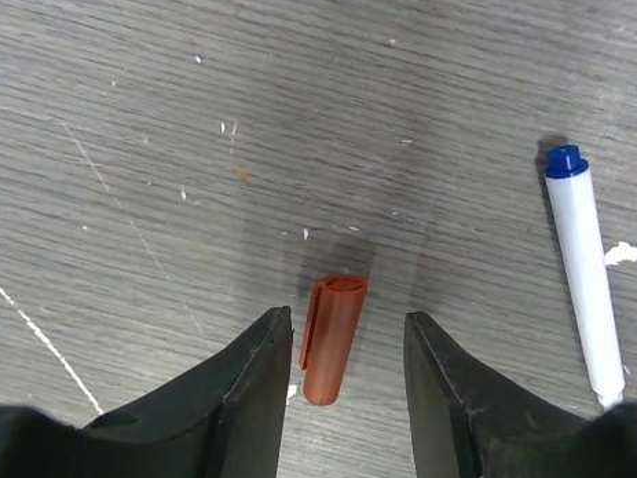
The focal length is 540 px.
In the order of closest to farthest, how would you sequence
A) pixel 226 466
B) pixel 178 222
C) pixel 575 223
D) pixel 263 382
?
pixel 226 466
pixel 263 382
pixel 575 223
pixel 178 222

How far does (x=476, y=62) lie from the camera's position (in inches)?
4.81

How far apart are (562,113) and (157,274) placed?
0.118 meters

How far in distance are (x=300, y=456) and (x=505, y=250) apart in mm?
101

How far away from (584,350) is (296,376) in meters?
0.085

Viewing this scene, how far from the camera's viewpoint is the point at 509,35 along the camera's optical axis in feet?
0.389

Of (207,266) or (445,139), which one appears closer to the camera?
(445,139)

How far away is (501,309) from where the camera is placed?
0.147 m

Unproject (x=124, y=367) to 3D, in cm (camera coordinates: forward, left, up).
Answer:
(17.9, 6.3, -4.2)

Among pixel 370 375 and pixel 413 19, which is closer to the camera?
pixel 413 19

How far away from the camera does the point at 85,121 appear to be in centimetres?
14.5

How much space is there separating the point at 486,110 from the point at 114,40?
0.091m

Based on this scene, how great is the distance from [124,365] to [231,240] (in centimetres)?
6.3

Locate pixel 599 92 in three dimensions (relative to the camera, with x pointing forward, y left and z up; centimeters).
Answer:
(12.0, -6.4, 3.3)

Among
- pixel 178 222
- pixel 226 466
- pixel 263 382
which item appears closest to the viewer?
pixel 226 466

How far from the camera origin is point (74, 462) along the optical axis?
0.043 meters

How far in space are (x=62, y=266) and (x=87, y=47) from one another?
0.215 feet

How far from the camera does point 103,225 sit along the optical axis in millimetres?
157

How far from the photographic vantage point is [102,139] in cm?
14.6

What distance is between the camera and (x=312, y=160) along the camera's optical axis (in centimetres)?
13.9

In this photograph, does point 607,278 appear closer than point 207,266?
Yes

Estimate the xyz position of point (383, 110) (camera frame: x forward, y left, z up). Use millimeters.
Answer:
(130, -16, 31)

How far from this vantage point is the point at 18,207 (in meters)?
0.160
